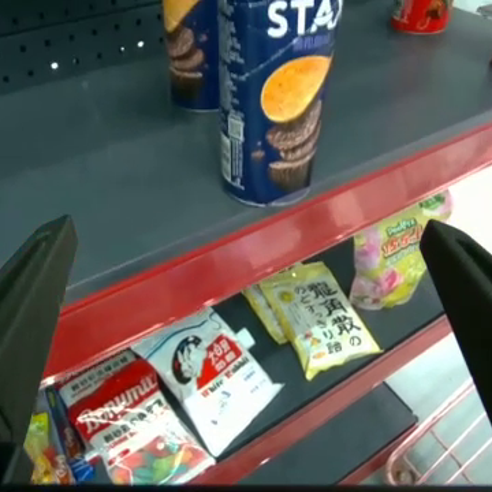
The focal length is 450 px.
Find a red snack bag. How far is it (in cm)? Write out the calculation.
Position in the image: (123, 417)
Endpoints: (103, 459), (172, 413)
Apparent size = √((172 - 103)² + (459 - 413)²) = 83 px
Real size ≈ 10.1 cm
Distance = focal length × real size / apparent size = 450 × 10.1 / 83 = 54.8 cm
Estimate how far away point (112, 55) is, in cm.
47.7
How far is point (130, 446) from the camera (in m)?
0.571
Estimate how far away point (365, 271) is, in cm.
70.2
